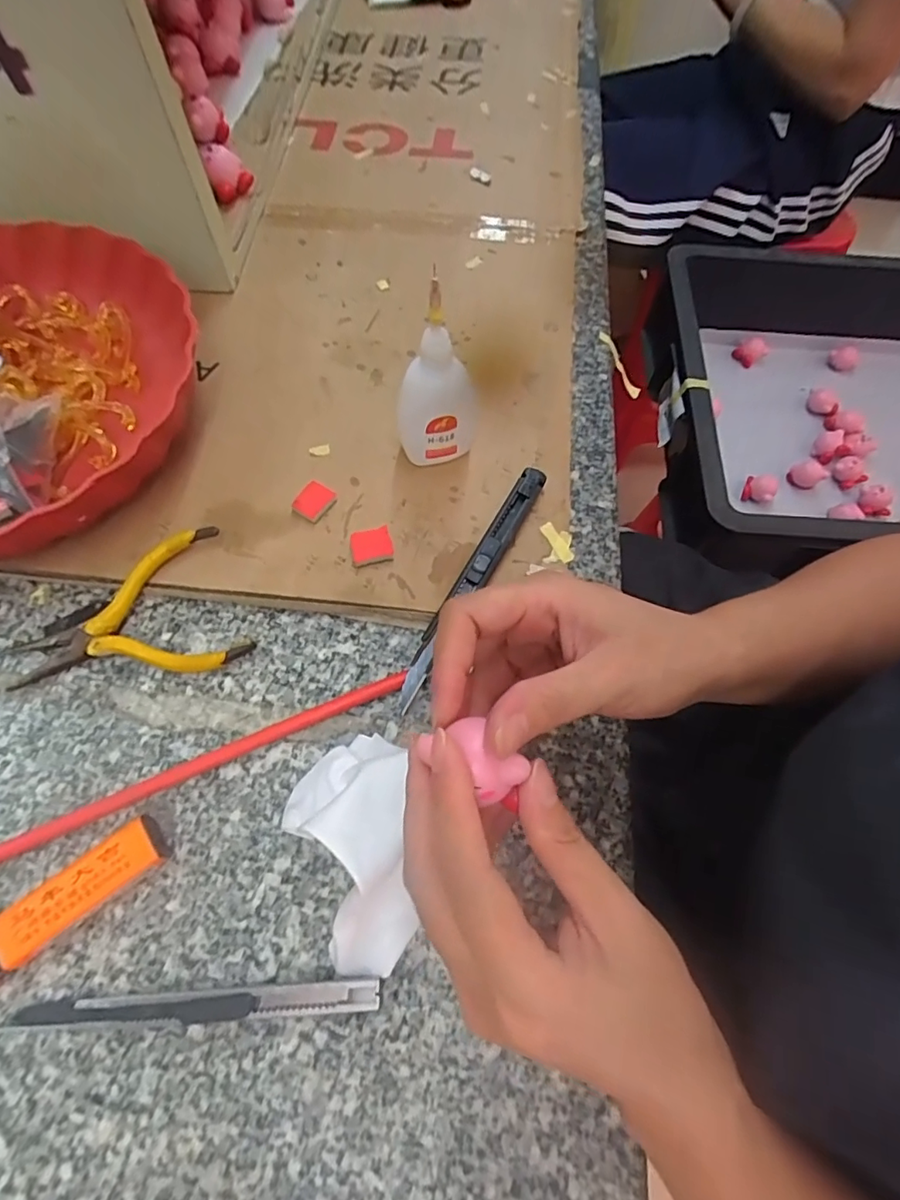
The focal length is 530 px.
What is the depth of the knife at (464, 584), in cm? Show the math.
Opposite edges: (540, 471), (399, 701)
Real size parallel to the image plane ~ 14.9 cm
Size in pixels = sqrt((540 - 399)**2 + (701 - 471)**2) = 270 px
Distance from the camera = focal length * real size / size in pixels = 530 * 14.9 / 270 = 29.2 cm
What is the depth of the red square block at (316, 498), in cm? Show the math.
Opposite edges: (326, 485), (301, 517)
Real size parallel to the image plane ~ 2.4 cm
Size in pixels = sqrt((326 - 301)**2 + (517 - 485)**2) = 41 px
Distance from the camera = focal length * real size / size in pixels = 530 * 2.4 / 41 = 31.0 cm
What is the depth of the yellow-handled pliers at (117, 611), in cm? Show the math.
Opposite edges: (10, 690), (217, 530)
Real size parallel to the image plane ~ 13.7 cm
Size in pixels = sqrt((217 - 10)**2 + (690 - 530)**2) = 262 px
Distance from the camera = focal length * real size / size in pixels = 530 * 13.7 / 262 = 27.7 cm
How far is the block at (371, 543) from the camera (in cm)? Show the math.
Opposite edges: (350, 550), (392, 541)
Real size parallel to the image plane ~ 2.5 cm
Size in pixels = sqrt((392 - 350)**2 + (550 - 541)**2) = 43 px
Distance from the camera = focal length * real size / size in pixels = 530 * 2.5 / 43 = 30.8 cm
